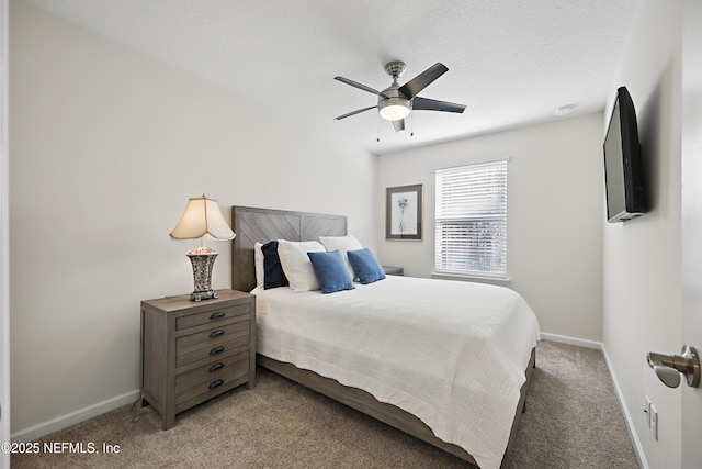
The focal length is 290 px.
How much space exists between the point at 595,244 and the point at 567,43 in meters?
2.20

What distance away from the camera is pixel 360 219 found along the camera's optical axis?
4598 millimetres

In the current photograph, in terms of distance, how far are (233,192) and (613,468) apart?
3.31 meters

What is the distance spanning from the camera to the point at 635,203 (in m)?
1.43

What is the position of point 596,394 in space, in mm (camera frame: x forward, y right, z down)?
(2248, 1909, 1247)

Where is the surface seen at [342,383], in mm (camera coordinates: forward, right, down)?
(1940, -55, 1003)

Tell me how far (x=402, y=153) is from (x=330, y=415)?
3870 millimetres

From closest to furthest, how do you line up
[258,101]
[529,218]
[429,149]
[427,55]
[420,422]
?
[420,422] → [427,55] → [258,101] → [529,218] → [429,149]

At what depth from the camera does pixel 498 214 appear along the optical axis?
150 inches

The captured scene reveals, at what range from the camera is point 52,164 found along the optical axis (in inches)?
71.9

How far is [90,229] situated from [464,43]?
291cm

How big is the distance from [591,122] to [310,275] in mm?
3501

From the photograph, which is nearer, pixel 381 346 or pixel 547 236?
pixel 381 346

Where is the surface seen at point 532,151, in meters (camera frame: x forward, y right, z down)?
(3.57, 2.24, -1.03)

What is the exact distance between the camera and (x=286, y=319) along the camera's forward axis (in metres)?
2.36

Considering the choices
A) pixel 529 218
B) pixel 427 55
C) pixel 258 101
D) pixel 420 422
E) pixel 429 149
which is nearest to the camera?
pixel 420 422

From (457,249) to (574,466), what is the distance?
2803 millimetres

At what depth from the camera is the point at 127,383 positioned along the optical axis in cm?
213

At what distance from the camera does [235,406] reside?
6.75 ft

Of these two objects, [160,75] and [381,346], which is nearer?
[381,346]

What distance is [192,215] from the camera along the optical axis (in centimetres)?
212

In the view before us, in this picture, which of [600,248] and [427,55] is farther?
[600,248]

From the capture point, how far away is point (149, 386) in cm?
200
